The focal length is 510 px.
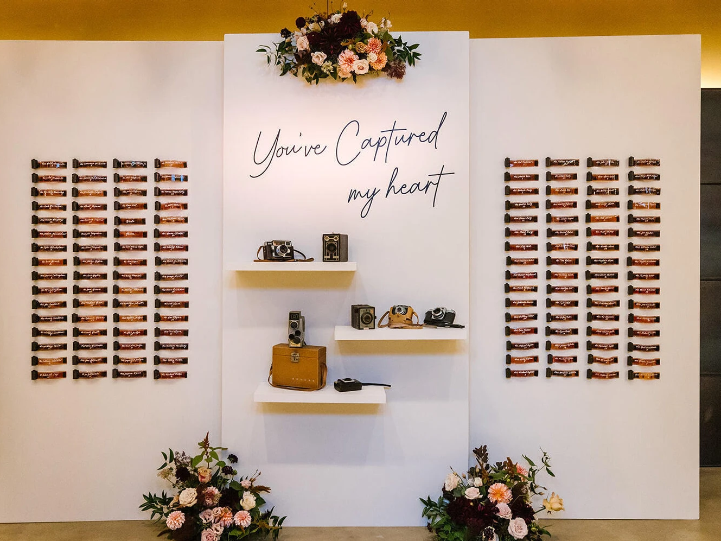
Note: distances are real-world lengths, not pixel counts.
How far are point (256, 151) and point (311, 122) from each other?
0.39 meters

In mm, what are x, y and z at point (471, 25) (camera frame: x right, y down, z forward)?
(914, -2027, 4203)

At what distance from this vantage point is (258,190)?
10.5ft

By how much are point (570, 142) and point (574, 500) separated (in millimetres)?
2341

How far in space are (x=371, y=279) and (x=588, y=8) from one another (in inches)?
120

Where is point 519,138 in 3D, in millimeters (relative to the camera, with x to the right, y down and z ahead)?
(1052, -870, 3358)

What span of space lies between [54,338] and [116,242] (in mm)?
746

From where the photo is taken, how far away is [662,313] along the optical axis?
3349 millimetres

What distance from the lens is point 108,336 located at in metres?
3.31

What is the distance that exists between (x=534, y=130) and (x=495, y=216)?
62 centimetres

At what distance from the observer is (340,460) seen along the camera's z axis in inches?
126

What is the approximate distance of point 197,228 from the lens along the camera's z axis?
3337mm

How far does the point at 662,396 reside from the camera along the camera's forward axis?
3347mm

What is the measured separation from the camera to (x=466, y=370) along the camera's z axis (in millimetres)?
3205

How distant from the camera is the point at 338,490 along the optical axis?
10.5ft

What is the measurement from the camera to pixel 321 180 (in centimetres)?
321

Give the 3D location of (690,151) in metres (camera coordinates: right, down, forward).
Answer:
(2.16, -0.78, 3.33)

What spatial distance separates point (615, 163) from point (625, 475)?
2.04m
